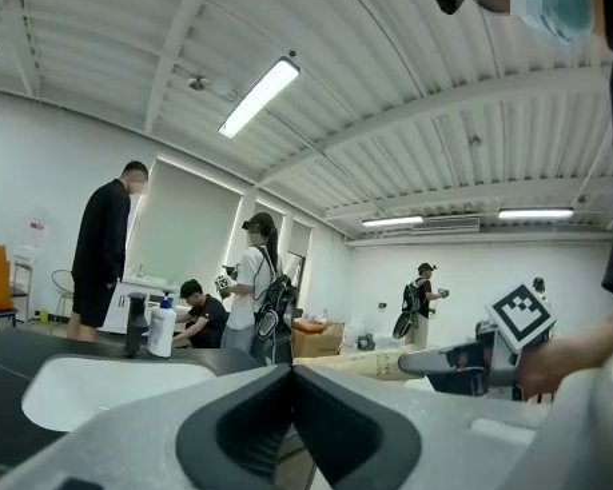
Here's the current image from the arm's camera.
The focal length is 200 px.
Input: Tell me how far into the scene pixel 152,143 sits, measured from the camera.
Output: Approximately 95.4 in.
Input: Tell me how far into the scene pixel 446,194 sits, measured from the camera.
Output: Approximately 112.5 in.
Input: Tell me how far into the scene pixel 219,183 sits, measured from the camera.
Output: Approximately 128.1 in.
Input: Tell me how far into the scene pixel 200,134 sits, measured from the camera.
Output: Approximately 99.4 in.
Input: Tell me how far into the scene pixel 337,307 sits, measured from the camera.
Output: Approximately 197.1 in.
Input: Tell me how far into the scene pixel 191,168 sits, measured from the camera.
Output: Approximately 114.1 in.
